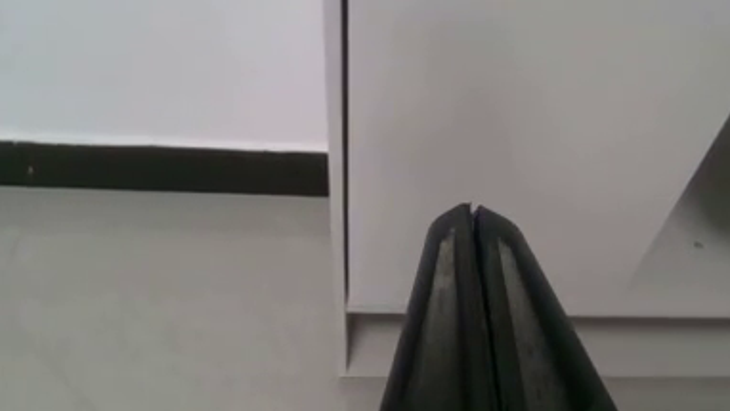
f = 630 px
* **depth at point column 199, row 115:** 61.6 cm.
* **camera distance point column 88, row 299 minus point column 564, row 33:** 30.2 cm.
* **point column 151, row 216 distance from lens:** 65.2 cm.
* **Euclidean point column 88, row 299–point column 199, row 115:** 19.9 cm.
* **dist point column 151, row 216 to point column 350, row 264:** 31.5 cm.
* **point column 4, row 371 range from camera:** 54.6 cm.
